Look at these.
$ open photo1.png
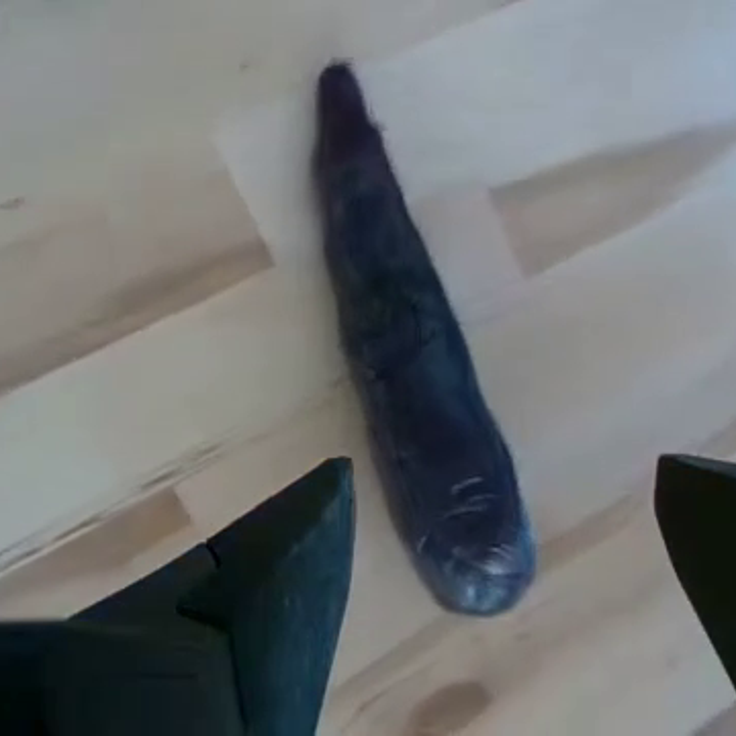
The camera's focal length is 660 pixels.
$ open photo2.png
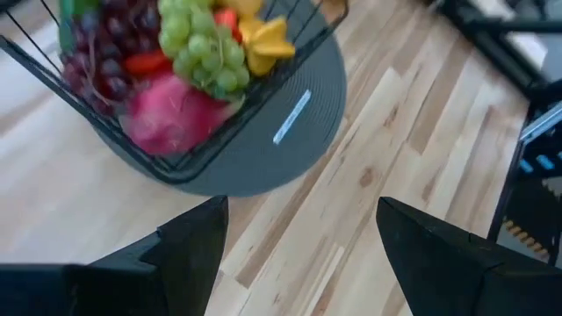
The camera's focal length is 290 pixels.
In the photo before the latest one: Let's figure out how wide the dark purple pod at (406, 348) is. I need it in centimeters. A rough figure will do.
3 cm
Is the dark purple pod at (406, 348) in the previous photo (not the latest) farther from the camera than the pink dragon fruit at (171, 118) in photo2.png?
no
